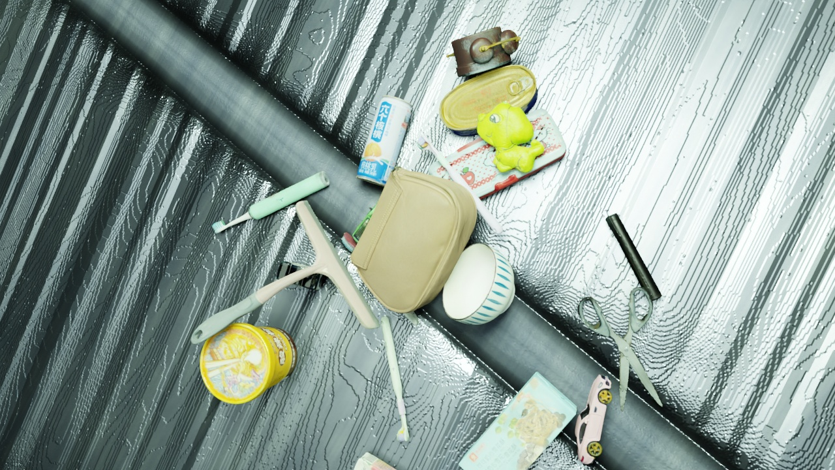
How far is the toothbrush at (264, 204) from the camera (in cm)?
99.8
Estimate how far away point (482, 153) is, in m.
0.86
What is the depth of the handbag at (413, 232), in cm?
87.4
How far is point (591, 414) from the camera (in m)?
0.80
